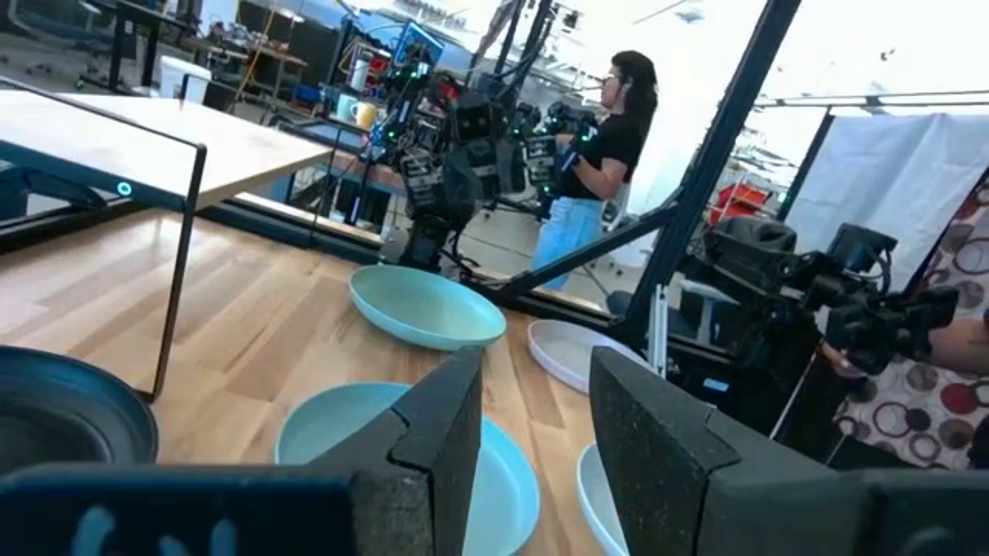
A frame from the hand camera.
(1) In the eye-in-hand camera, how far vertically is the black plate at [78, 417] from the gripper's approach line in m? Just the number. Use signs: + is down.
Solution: 0.120
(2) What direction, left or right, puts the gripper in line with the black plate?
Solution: left
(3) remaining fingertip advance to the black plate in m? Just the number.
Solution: 0.150
